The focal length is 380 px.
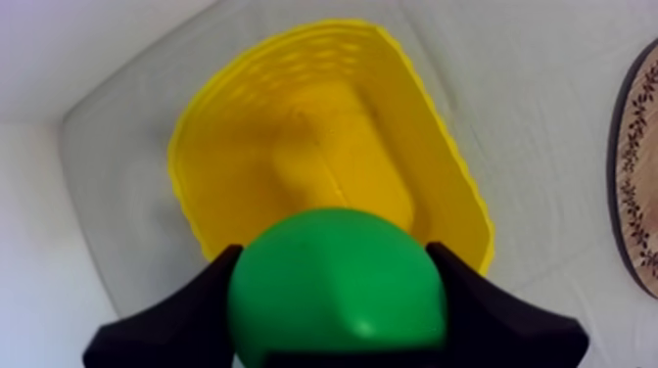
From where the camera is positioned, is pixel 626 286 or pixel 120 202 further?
pixel 120 202

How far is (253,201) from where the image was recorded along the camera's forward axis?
0.340 meters

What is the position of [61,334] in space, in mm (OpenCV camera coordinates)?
(-322, 178, 346)

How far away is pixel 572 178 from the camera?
1.048 ft

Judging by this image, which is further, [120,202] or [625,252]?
[120,202]

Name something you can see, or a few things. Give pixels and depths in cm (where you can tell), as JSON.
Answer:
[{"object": "smooth green toy pear", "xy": [338, 295]}, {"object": "yellow woven basket", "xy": [293, 127], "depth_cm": 35.6}]

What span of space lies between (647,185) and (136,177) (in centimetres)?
57.0

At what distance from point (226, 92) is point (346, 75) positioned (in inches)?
4.25

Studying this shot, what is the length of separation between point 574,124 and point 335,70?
0.241m

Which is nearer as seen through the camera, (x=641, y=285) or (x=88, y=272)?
(x=641, y=285)

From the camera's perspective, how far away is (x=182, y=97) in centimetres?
38.6

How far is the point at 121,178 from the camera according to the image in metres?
0.402

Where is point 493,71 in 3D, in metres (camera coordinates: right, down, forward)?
(0.159, -0.110, 0.328)

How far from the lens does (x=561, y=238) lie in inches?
12.81

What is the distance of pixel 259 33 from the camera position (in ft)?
1.217

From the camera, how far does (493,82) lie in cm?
32.9

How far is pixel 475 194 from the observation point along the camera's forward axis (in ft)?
0.753

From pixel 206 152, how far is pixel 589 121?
366mm
